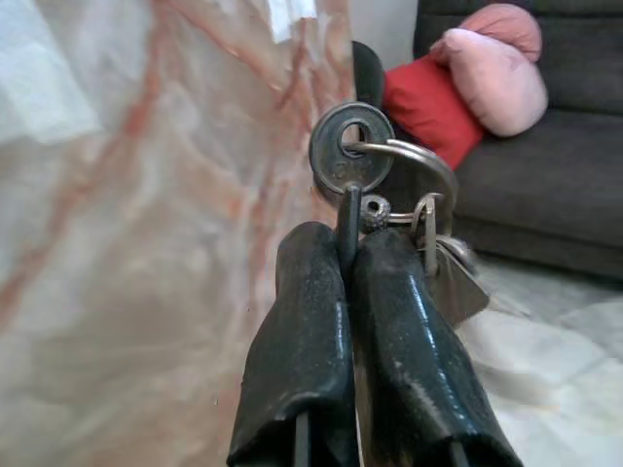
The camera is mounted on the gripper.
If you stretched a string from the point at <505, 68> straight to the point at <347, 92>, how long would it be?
76 centimetres
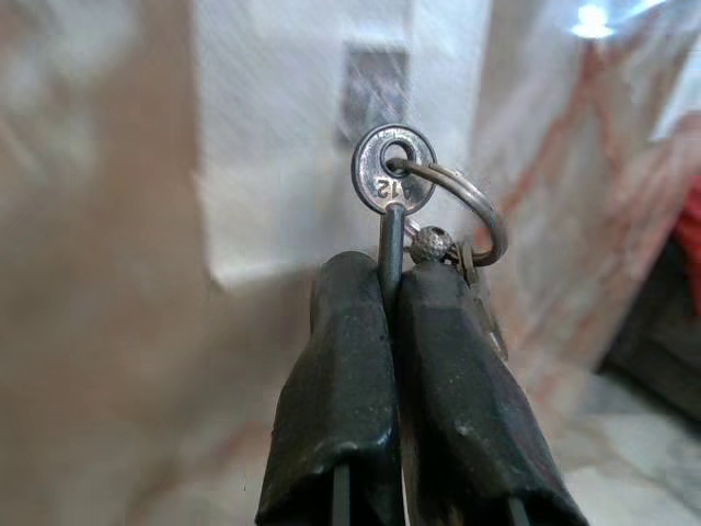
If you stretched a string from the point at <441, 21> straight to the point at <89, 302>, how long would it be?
11 centimetres
